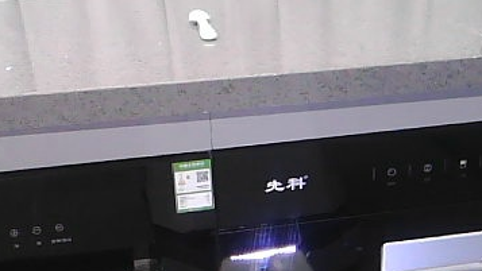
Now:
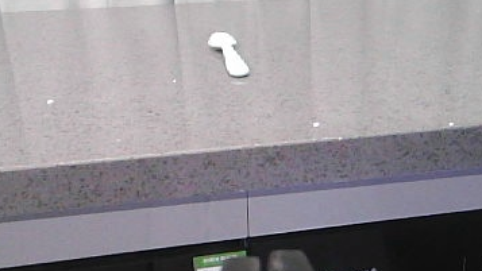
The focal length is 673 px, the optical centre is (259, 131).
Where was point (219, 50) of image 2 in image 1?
[195, 23]
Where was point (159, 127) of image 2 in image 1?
[147, 70]
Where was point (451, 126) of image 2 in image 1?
[356, 66]
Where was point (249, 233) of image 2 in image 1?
[212, 147]
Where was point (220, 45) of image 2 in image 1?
[196, 19]
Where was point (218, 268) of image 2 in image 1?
[190, 172]
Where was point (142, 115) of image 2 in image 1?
[134, 64]
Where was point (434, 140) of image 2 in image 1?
[343, 76]
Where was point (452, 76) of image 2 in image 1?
[370, 38]
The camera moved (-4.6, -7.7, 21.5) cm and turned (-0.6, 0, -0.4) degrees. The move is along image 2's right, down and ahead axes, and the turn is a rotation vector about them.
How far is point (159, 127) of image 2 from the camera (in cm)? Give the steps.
Same point in image 1: (147, 70)
Lens distortion: small
Without the rotation = (147, 70) rotated by (0.6, 0, 0.4) degrees = (147, 62)
Disparity in y = 62 - 127 = -65 px
Pixels from centre = 62 - 131 = -69 px
Depth = (focal length * move down - pixels from centre * move ahead) / disparity = (673 * (-7.7) - (-69) * 21.5) / (-65) = (-5182.1 - (-1483.5)) / (-65) = -3698.6 / (-65) = 56.9 cm
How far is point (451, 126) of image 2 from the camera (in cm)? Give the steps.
Same point in image 1: (356, 66)
Lens distortion: small
Without the rotation = (356, 66) rotated by (0.6, 0, 0.4) degrees = (357, 60)
Disparity in x = 357 - 451 = -94 px
Pixels from centre = 357 - 259 = 98 px
Depth = (focal length * move right - pixels from centre * move ahead) / disparity = (673 * (-4.6) - 98 * 21.5) / (-94) = (-3095.8 - 2107) / (-94) = -5202.8 / (-94) = 55.3 cm
